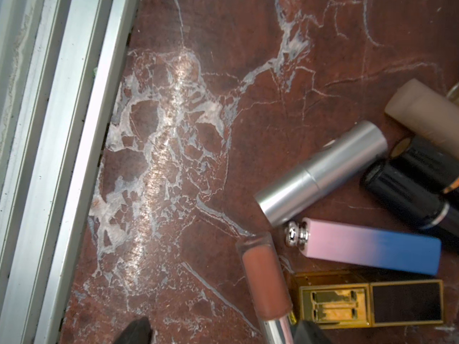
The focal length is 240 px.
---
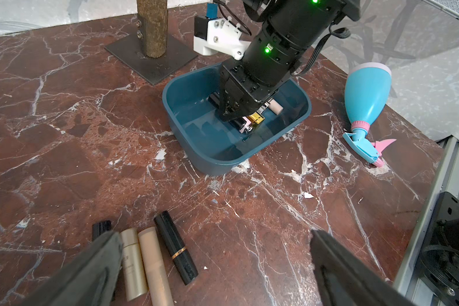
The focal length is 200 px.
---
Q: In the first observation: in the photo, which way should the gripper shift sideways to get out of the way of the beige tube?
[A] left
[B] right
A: A
